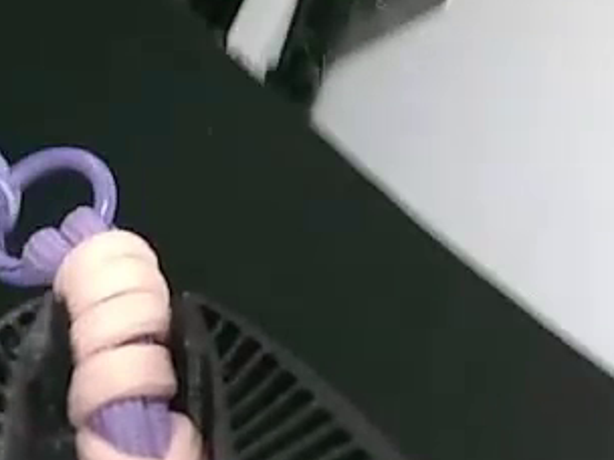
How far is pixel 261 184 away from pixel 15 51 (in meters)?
0.138

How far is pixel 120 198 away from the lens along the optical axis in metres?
0.405

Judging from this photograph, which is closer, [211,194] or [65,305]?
[65,305]

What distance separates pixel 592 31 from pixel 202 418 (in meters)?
0.774

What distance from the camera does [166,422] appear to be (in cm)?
11.8

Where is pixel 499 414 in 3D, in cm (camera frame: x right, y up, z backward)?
(10.5, -10.1, -52.8)

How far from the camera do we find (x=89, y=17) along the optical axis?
41.5 centimetres

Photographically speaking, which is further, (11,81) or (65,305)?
(11,81)

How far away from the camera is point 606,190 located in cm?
72.9

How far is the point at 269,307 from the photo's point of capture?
444 millimetres

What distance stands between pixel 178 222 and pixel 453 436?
0.193 m

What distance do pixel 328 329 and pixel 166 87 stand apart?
144 mm

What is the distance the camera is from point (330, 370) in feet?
1.503

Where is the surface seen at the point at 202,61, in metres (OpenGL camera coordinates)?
(-0.051, 0.084, -0.451)

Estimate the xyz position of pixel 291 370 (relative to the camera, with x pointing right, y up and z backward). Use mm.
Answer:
(-2, -17, -114)

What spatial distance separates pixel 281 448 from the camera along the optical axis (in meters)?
0.101

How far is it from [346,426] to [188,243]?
323 millimetres

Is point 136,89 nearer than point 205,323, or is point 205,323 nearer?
point 205,323

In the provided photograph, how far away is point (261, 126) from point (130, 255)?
1.091 feet

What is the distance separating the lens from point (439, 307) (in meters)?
0.517

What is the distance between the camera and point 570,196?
75.2cm
